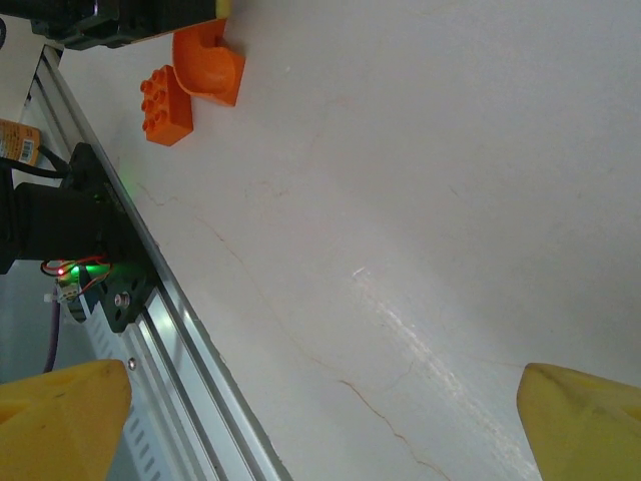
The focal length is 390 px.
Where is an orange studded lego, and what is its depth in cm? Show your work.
Position in the image: (165, 104)
Opposite edges: (164, 65), (168, 145)
Span in pixels = sqrt((168 - 164)**2 + (145 - 65)**2) = 80 px
Actual span ~ 5.6 cm
Distance = focal length * actual span / span in pixels = 390 * 5.6 / 80 = 27.3 cm
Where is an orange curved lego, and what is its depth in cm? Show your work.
Position in the image: (207, 61)
Opposite edges: (172, 63), (244, 63)
Span in pixels = 244 - 172 = 72 px
Actual span ~ 4.8 cm
Distance = focal length * actual span / span in pixels = 390 * 4.8 / 72 = 26.0 cm
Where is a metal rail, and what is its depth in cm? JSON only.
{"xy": [171, 332], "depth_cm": 28.7}
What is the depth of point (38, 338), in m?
0.44
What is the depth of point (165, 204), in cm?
30.2
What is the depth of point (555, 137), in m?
0.14
